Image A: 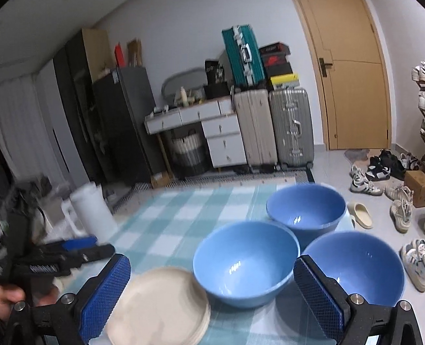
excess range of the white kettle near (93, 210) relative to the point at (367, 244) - 0.42 metres
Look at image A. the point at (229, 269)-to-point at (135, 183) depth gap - 2.34 metres
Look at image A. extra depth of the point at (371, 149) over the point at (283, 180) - 0.33 metres
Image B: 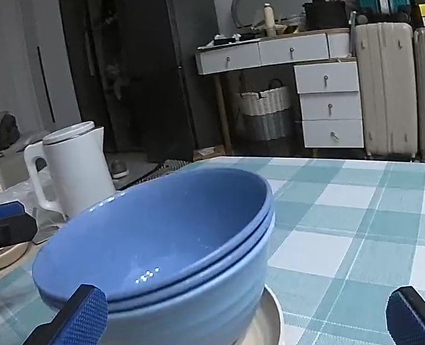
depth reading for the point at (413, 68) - 1.55 metres
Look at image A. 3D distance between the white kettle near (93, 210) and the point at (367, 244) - 0.87 metres
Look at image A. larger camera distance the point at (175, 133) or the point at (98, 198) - the point at (175, 133)
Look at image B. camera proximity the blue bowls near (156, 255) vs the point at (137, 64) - the blue bowls near (156, 255)
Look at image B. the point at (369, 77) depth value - 1.71 metres
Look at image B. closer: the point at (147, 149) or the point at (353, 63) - the point at (353, 63)
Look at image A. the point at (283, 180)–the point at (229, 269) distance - 1.53 metres
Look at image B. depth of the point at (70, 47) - 3.09 metres
